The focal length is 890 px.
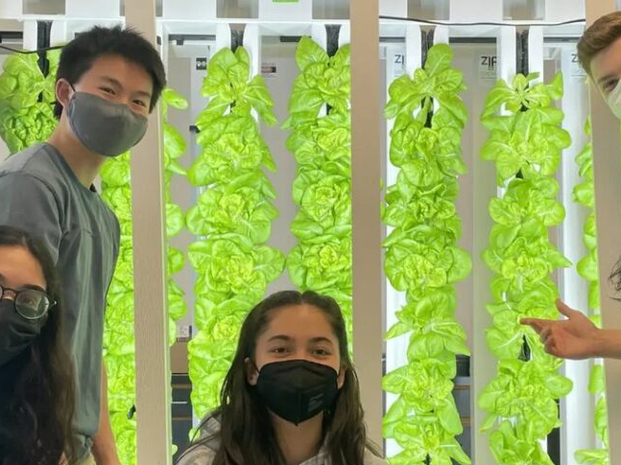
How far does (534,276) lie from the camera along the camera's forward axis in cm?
237

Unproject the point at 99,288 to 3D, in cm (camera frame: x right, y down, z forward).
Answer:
(-46, 12, 199)

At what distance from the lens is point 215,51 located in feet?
8.65

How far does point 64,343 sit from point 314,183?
0.96 meters

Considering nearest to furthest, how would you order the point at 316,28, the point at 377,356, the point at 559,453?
1. the point at 377,356
2. the point at 316,28
3. the point at 559,453

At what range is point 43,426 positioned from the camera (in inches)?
62.7

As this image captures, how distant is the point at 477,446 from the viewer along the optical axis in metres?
2.67

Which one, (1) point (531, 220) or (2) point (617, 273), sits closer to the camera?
(2) point (617, 273)

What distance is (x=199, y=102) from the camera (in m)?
4.45

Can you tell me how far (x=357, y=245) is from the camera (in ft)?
7.03

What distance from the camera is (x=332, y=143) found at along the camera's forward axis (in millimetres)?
2414

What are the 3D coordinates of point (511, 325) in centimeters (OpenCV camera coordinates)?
(54, 25, 239)

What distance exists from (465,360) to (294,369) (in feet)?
7.34

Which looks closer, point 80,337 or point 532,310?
point 80,337

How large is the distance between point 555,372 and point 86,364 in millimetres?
1253

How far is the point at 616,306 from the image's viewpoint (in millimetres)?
2174

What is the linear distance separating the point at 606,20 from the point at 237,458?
1.23m

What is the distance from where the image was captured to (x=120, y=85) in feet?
6.49

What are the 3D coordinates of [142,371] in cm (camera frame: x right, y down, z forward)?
(-41, 34, 221)

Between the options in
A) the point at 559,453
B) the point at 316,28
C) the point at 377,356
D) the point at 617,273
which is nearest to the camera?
the point at 617,273

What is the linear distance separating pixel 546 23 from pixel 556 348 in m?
1.01

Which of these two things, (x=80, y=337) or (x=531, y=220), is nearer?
(x=80, y=337)

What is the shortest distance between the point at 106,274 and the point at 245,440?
53 cm
